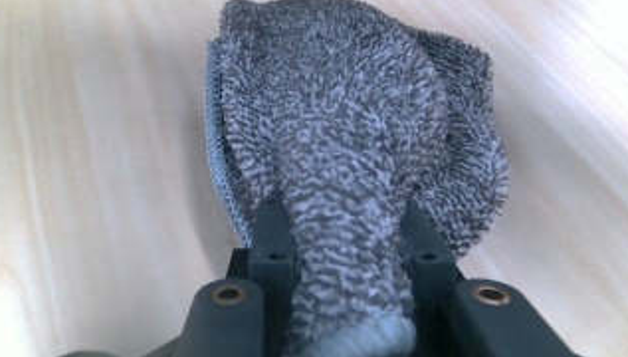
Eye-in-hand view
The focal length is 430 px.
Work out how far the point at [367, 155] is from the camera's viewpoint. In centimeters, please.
9.2 cm
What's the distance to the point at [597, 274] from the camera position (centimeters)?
15.1 cm
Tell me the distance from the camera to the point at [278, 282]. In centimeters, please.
7.3 cm
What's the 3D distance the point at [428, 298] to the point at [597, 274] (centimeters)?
10.9 cm
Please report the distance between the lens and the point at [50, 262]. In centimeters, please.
14.9 cm
